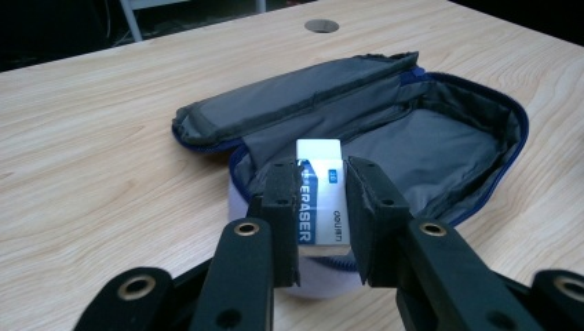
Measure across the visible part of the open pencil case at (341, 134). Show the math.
True span ≈ 24.9 cm
Edges: (172, 128), (523, 142)
Span in the image = sqrt((523 - 172)^2 + (142 - 128)^2) = 351 px
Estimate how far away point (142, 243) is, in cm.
18.9
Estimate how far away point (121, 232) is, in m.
0.194
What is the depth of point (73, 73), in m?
0.327
